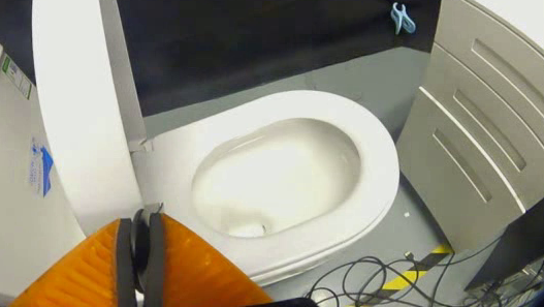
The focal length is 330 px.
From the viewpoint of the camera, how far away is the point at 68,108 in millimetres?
112

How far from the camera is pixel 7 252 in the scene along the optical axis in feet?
0.837

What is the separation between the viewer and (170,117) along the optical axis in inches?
56.21

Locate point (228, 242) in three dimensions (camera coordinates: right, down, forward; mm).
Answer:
(-54, 153, 486)

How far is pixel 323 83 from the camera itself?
155.0cm

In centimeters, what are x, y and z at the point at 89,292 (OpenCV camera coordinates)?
(-4.9, 5.3, 8.4)

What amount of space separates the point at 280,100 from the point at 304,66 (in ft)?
2.972

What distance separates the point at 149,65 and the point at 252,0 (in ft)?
1.551

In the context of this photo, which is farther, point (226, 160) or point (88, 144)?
point (226, 160)

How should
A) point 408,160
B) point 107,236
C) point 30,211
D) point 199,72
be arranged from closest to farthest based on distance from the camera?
point 107,236 < point 30,211 < point 408,160 < point 199,72

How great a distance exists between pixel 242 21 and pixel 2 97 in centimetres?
95.0

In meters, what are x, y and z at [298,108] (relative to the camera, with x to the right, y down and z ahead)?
(0.056, -0.101, 0.671)

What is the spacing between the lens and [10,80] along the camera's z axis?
0.373 m

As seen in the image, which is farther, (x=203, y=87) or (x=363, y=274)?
(x=203, y=87)

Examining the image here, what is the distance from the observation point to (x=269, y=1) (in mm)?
1086

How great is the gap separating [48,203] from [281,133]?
47.5 centimetres

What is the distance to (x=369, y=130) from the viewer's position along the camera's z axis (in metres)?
0.594

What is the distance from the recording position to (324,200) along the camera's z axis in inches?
27.30

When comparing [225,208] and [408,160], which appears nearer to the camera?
[225,208]

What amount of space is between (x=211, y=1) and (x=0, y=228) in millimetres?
988

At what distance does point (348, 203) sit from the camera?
529 mm

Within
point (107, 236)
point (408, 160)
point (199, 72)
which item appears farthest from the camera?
point (199, 72)

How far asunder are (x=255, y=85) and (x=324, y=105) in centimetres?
89.2
